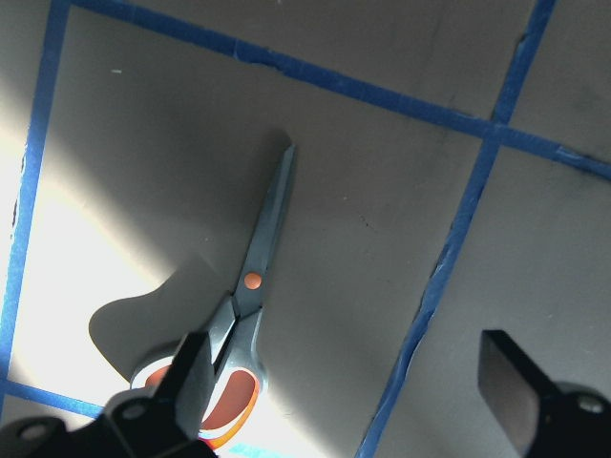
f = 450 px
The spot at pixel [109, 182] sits 0.248 m from the camera.
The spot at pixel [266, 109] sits 0.239 m from the camera.
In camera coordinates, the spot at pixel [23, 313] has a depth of 0.266 m.
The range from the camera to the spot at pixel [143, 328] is 0.270 m.
